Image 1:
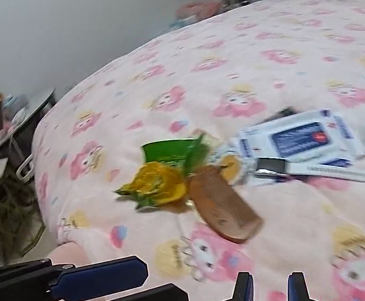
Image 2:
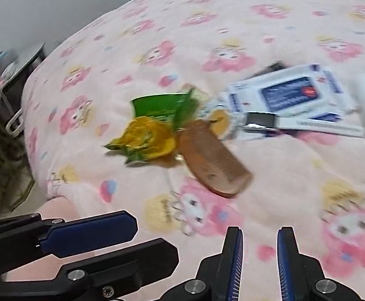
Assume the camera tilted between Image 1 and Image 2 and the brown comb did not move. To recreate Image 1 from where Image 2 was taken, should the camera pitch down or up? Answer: Up
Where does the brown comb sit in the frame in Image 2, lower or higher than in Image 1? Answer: Higher
